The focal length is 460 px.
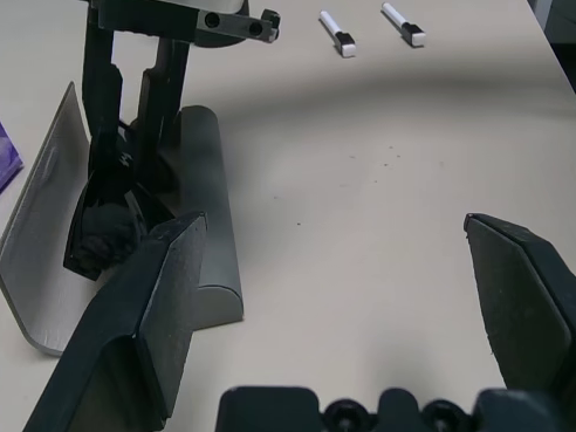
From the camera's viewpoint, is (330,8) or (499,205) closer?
(499,205)

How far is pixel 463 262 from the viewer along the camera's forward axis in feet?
0.685

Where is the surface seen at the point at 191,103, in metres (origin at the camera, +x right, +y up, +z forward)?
(-0.074, 0.087, 0.356)

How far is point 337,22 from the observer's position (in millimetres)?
468

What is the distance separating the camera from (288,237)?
0.765 feet

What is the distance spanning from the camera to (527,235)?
0.328 feet

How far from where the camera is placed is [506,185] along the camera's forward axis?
0.807ft

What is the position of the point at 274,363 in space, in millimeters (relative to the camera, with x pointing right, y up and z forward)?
(-5, -57, 181)

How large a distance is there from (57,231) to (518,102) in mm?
297

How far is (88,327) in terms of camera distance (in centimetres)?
8.1

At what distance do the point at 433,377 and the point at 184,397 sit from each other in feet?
0.305

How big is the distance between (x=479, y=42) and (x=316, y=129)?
197 millimetres

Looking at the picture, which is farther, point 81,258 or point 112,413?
point 81,258

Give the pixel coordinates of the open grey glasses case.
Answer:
(212, 217)

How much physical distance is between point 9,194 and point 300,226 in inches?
7.21

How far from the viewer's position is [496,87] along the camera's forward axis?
0.332 meters

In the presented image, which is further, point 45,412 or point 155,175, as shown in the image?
point 155,175

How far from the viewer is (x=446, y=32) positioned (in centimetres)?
42.2
